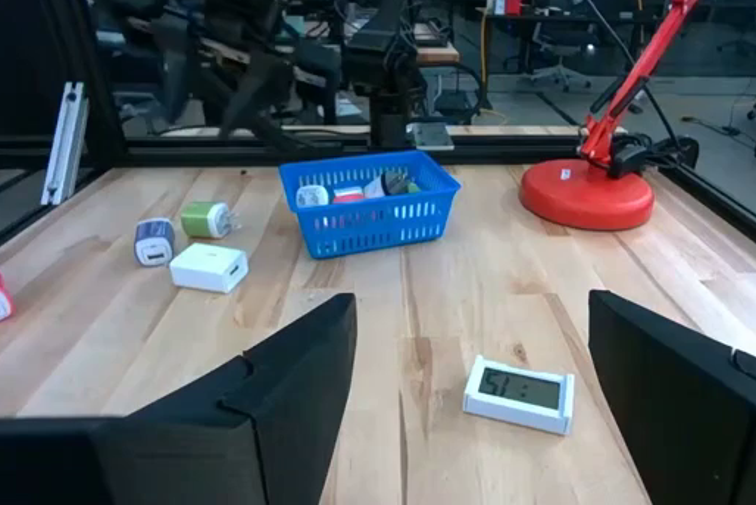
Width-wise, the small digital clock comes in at 0.034 m.
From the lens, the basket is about 0.429 m away.
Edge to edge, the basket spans 0.141 m.
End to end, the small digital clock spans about 0.061 m.
